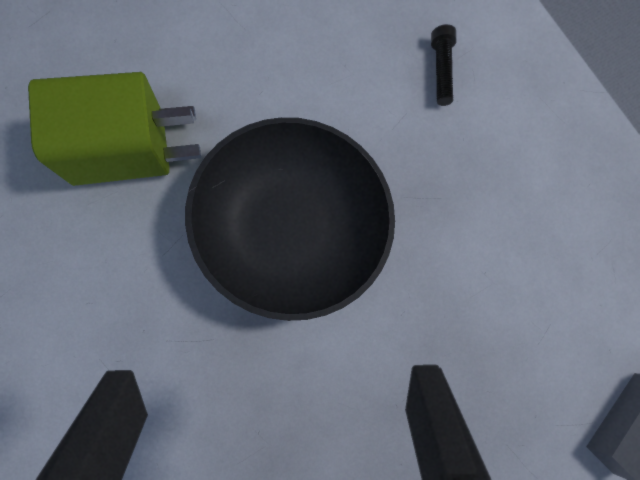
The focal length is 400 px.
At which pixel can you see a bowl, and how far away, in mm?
(289,218), 218 mm

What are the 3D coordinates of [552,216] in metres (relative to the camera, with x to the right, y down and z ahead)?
(0.144, -0.015, 0.246)

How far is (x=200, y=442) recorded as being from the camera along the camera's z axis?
0.632 ft

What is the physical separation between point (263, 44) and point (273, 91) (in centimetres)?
3.2

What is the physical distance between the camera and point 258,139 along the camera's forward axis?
0.21 meters

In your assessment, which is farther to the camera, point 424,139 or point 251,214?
point 424,139

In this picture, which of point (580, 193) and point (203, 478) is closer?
point (203, 478)

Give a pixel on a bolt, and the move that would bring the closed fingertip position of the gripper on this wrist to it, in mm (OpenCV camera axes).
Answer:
[443, 61], offset (87, -147, 146)

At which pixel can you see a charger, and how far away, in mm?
(104, 128), 174 mm

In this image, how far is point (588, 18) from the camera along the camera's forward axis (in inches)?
46.74

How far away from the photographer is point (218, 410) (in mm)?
197

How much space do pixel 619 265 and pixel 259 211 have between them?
0.22m

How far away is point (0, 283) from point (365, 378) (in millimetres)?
188

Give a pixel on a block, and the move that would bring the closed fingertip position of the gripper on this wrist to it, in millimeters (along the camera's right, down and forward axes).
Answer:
(621,434), offset (169, 65, 110)

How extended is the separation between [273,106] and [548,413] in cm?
23.3

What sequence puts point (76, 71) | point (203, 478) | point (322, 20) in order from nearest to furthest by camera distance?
point (203, 478) → point (76, 71) → point (322, 20)

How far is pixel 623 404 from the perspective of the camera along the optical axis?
0.22 metres

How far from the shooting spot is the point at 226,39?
0.24 metres

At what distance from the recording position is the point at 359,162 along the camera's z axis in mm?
210

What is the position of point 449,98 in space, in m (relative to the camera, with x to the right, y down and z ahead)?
(0.078, -0.085, 0.239)

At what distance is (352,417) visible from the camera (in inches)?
8.07
